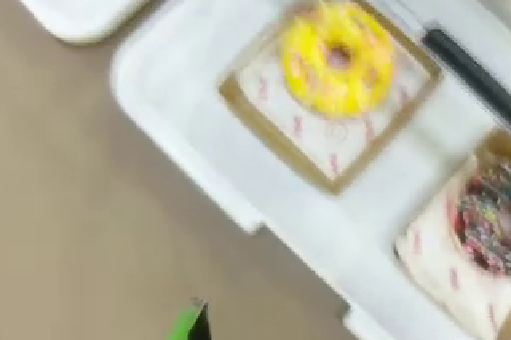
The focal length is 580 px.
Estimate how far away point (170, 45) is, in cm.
46.4
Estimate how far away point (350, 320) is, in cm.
44.1
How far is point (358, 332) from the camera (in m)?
0.440
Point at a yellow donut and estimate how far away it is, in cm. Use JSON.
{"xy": [337, 55], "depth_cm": 46.8}
